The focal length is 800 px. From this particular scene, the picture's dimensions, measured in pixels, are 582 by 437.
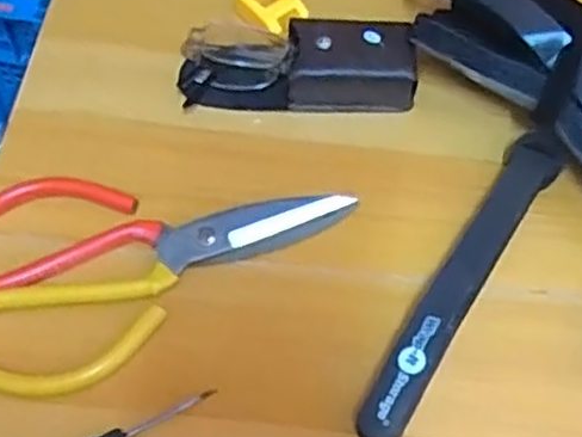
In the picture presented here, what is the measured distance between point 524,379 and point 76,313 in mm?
227

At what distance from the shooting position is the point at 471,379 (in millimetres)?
400

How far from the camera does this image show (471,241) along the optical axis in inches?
16.47

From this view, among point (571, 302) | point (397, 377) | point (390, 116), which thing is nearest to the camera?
point (397, 377)

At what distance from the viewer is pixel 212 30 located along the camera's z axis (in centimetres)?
47.6

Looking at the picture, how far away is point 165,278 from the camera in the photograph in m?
0.415

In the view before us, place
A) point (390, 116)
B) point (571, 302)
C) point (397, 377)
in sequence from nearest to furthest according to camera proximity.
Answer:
point (397, 377) < point (571, 302) < point (390, 116)

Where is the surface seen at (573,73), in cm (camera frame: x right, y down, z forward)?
(15.2, -7.8, 42.4)

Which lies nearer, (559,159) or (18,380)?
(18,380)

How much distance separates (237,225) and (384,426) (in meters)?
0.132

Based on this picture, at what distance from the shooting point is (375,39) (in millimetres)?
463

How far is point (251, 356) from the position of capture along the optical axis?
0.394 m

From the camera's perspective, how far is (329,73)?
459 mm

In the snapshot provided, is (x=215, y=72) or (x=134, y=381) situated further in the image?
(x=215, y=72)

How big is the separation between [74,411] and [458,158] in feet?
0.826

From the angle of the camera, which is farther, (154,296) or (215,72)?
(215,72)

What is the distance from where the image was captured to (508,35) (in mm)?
440

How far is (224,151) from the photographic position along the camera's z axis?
47.9 centimetres

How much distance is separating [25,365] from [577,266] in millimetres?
290

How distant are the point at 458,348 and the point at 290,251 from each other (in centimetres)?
10.1

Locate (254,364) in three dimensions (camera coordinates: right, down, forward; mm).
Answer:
(-17, 71, 392)

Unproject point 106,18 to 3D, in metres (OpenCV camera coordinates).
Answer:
(-0.113, -0.123, 0.509)

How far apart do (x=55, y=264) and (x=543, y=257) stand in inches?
10.18
